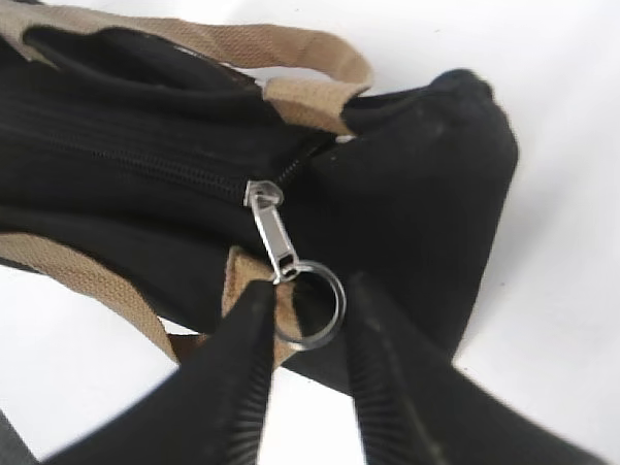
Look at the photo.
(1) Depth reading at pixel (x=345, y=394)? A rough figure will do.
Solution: 305 millimeters
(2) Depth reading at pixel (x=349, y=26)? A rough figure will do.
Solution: 328 millimeters
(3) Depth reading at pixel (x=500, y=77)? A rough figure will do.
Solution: 296 millimeters
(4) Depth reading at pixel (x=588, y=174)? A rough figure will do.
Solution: 279 millimeters
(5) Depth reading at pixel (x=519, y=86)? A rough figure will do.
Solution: 292 millimeters
